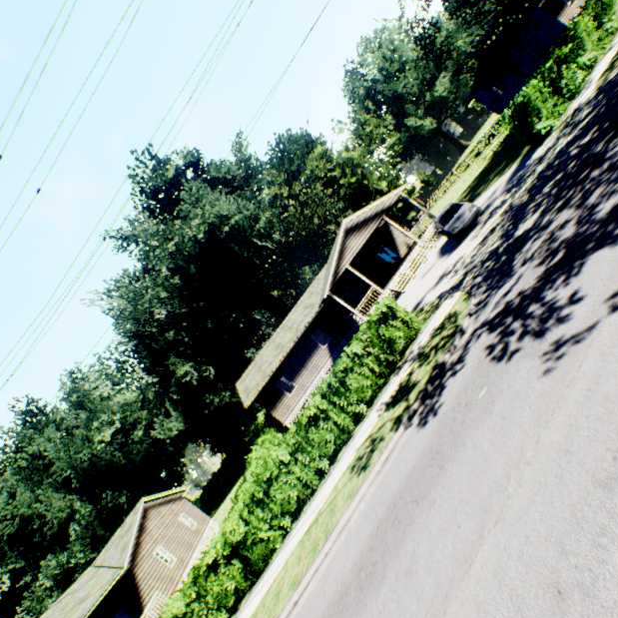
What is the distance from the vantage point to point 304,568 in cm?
859

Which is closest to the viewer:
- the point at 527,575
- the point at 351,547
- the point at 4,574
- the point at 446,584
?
the point at 527,575

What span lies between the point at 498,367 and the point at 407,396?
3.53 meters

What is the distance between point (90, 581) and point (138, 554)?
292 centimetres

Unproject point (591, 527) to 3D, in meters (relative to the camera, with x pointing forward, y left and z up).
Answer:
(3.41, -3.05, -2.36)

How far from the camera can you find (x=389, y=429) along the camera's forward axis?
947cm

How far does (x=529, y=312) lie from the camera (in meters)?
7.10

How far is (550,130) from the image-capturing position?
15497mm

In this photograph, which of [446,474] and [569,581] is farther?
[446,474]

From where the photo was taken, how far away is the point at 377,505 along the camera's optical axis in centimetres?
757

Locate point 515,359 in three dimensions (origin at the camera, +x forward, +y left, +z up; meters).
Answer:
(6.47, -4.21, -1.04)

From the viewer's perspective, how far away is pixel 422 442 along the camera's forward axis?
7.59 meters

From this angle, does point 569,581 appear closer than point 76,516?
Yes

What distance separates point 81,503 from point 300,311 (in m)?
50.6

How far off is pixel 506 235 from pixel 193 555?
94.7ft

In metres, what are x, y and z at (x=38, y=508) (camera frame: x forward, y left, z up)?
(47.39, 39.94, -29.49)

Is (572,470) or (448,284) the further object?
(448,284)

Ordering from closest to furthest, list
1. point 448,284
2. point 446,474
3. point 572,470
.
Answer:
point 572,470, point 446,474, point 448,284

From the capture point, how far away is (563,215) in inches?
341

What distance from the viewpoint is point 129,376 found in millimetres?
40903

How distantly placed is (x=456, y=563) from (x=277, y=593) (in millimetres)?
6995

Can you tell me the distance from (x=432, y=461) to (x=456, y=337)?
159 inches

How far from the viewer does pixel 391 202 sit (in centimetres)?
2517
